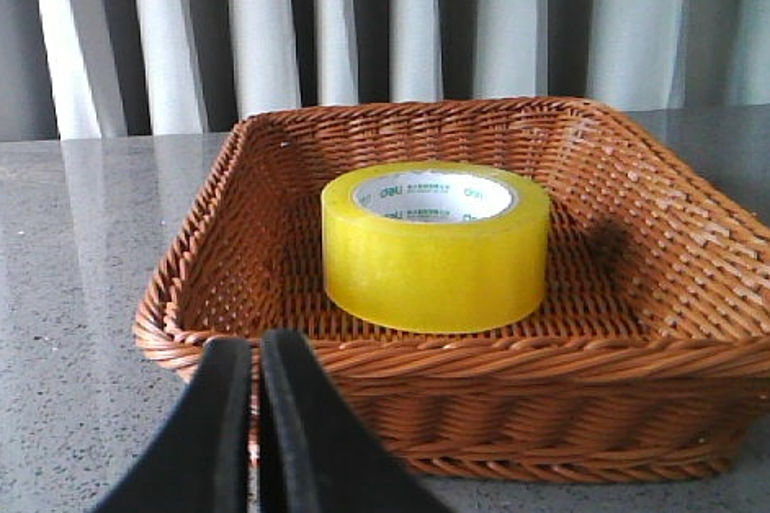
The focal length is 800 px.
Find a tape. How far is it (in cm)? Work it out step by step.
Pixel: (435, 244)
Edge pixels: (324, 247), (545, 247)
Span in the image = 545 - 324 = 221 px
Actual span ≈ 10.3 cm
Distance from the camera = focal length * actual span / span in the image = 800 * 10.3 / 221 = 37.3 cm
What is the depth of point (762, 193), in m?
0.535
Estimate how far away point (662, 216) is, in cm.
38.8
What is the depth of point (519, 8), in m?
0.717
